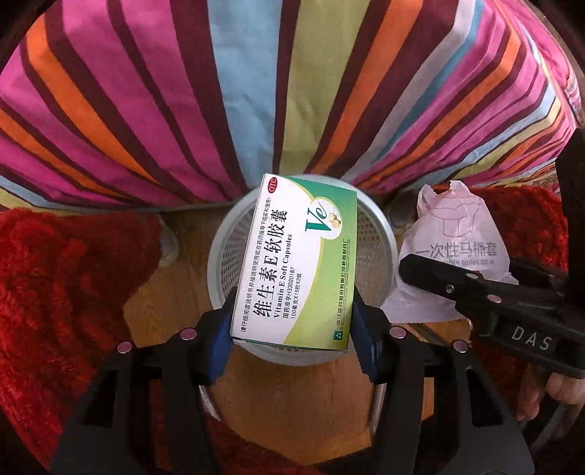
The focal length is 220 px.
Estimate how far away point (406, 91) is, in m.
0.109
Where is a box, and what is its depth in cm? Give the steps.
Location: (295, 289)
Edges: (244, 255), (354, 271)
Apparent span = √((354 − 244)² + (271 − 255)²) = 111 px
True span ≈ 5.1 cm
Distance from the camera = focal length × true span ÷ apparent span = 220 × 5.1 ÷ 111 = 10.1 cm
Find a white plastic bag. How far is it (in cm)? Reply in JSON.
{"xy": [456, 230], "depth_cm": 10.8}
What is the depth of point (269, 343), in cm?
8.5
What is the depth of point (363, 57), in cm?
8.5
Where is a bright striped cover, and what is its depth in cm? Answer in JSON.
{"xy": [169, 104], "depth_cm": 9.6}
